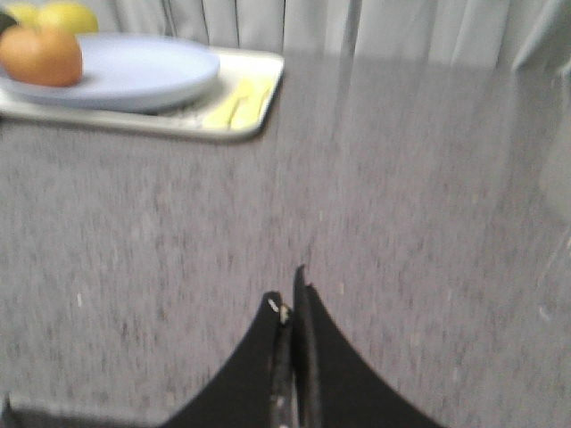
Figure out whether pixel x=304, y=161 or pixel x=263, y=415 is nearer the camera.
Pixel x=263, y=415
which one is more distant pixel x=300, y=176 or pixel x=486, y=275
Pixel x=300, y=176
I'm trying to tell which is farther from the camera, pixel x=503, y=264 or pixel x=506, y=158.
Pixel x=506, y=158
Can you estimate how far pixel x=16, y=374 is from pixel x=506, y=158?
0.387 metres
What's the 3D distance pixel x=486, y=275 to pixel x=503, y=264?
0.017 metres
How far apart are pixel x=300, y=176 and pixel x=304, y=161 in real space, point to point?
0.025 metres
